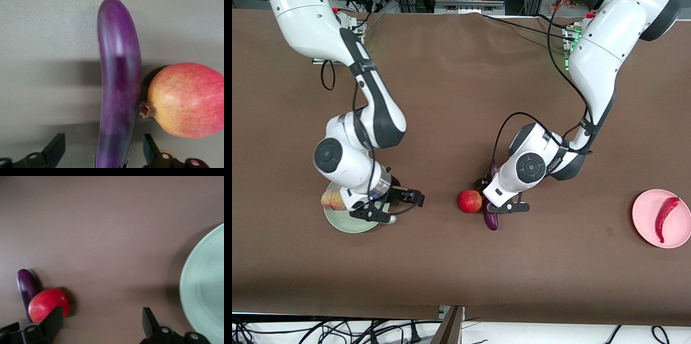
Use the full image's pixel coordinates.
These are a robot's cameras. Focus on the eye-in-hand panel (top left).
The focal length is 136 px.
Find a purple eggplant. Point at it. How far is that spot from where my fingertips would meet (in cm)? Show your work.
Where the fingertips would meet: at (104, 136), depth: about 16.4 cm
Purple eggplant: at (118, 87), depth: about 12.1 cm
Ahead = object depth - fingertip depth = 12.1 - 16.4 = -4.3 cm
Right of the fingertips: about 1.5 cm
Down from the fingertips: about -6.0 cm
Total distance = sqrt(ahead^2 + right^2 + down^2) = sqrt((-4.3)^2 + 1.5^2 + (-6.0)^2) = 7.5 cm
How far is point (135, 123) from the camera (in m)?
0.178
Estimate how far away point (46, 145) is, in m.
0.168
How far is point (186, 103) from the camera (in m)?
0.112
